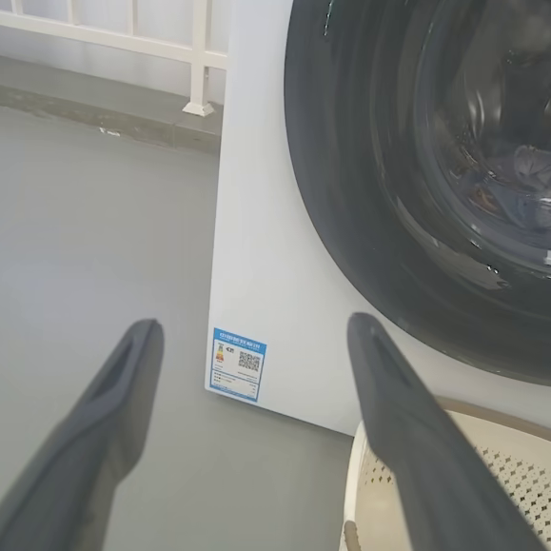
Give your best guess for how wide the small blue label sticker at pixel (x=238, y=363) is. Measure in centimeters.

6.6 centimeters

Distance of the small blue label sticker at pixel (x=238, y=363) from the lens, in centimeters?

57.5 centimeters

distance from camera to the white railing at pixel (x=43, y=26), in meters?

1.233 meters

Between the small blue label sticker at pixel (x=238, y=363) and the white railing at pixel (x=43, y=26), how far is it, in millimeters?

1190 millimeters

